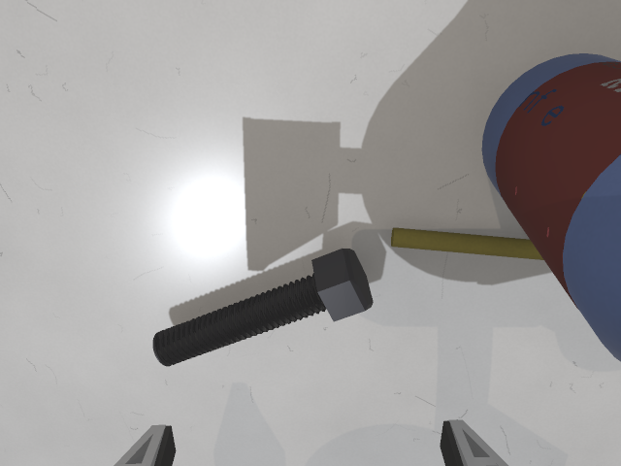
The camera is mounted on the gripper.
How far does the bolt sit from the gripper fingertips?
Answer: The distance separating the bolt from the fingertips is 39 millimeters.
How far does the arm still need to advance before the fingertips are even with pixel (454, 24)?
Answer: Along the tool axis, pixel (454, 24) sits beyond the tool tip by 47 millimeters.
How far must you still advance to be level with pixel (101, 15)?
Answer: The approach-axis offset between the TCP and pixel (101, 15) is 55 millimeters.
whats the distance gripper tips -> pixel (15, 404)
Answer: Distance from the claw tips to pixel (15, 404) is estimated at 132 millimeters.
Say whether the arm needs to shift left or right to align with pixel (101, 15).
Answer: For alignment with pixel (101, 15), the direction of travel is left.
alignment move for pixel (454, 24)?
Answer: To aim the arm at pixel (454, 24), jog it 37 millimeters right and 89 millimeters up.
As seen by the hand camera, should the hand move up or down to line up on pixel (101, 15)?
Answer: For the jaws to point directly at pixel (101, 15), the camera frame direction is up.
